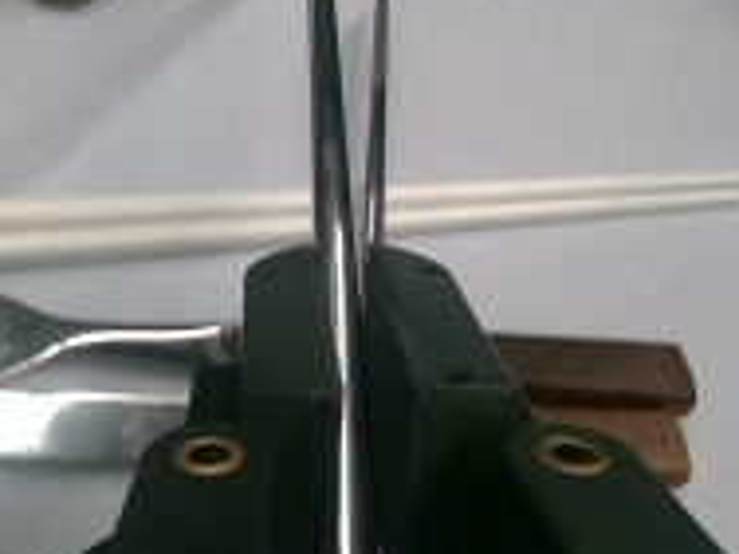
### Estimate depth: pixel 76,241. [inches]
7.3 in

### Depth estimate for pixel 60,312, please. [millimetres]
177 mm

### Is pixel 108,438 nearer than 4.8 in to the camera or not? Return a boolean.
false

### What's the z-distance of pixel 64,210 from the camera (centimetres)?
18.8 cm

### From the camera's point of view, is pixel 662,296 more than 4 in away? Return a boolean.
true

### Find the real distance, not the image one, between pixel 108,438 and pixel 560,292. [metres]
0.115 m

